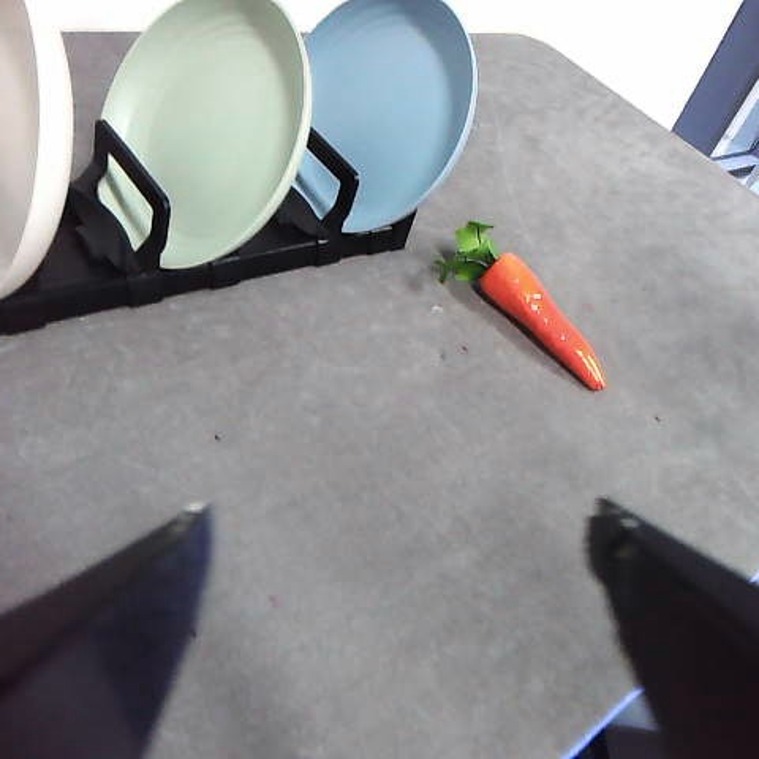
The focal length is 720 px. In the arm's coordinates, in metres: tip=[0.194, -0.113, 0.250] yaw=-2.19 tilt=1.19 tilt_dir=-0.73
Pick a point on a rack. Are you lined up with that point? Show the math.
Rack: at (92, 272)
Where the gripper would land if it went straight down: below the image
Error right in the image ≈ -0.157 m
Error up in the image ≈ 0.328 m
Image right, in the arm's axes = (cos(yaw), sin(yaw)) = (cos(-2.19), sin(-2.19)) = (-0.580, -0.814)
Image up, in the arm's axes = (-sin(yaw), cos(yaw)) = (0.814, -0.580)
Move = error right × image right + error up × image up = -0.157 × (-0.580, -0.814) + 0.328 × (0.814, -0.580) = (0.358, -0.062) m
Goal = tip + move = (0.194, -0.113) + (0.358, -0.062) = (0.552, -0.175) m
Length of the move = √(0.358² + (-0.062)²) = 0.363 m
Lined up (within 0.02 m)? 0.363 ≥ 0.02, so no
